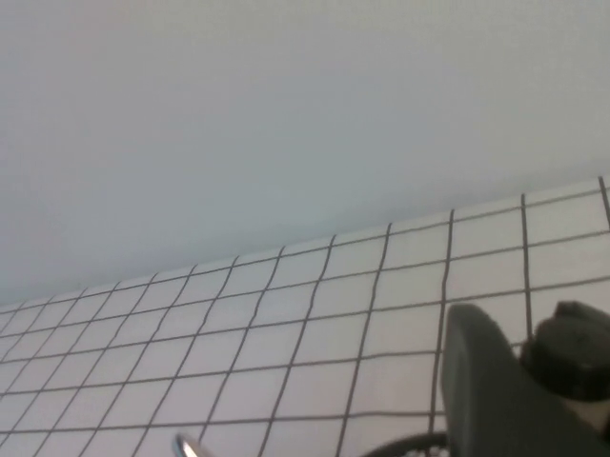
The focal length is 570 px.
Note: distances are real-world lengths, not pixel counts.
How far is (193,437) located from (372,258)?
176 mm

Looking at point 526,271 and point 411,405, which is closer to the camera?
point 411,405

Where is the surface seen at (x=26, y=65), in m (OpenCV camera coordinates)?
(-0.209, -0.132, 0.448)

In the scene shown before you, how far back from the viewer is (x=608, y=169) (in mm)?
379

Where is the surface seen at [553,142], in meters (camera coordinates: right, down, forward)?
(0.166, -0.061, 0.378)

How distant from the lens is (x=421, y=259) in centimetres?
40.2

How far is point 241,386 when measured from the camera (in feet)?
1.233

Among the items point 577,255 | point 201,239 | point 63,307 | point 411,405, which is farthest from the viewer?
point 63,307

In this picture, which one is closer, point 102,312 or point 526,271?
point 526,271

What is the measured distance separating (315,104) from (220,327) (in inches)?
7.16

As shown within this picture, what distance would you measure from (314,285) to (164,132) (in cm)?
16.9

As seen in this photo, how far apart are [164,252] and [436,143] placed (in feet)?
0.903

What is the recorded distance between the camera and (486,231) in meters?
0.393

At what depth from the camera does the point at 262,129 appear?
1.407ft

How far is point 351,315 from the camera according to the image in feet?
1.261

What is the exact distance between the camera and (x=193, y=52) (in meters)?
0.404

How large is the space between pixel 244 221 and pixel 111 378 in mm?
164

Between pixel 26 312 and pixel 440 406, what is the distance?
506 mm

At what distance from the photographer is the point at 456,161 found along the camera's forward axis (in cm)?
40.5

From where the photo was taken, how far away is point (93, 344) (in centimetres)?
50.9

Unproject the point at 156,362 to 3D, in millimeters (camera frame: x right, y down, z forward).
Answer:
(-107, 97, 442)

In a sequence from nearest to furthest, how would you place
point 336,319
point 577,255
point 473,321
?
point 473,321, point 577,255, point 336,319

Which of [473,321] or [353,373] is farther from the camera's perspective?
[353,373]
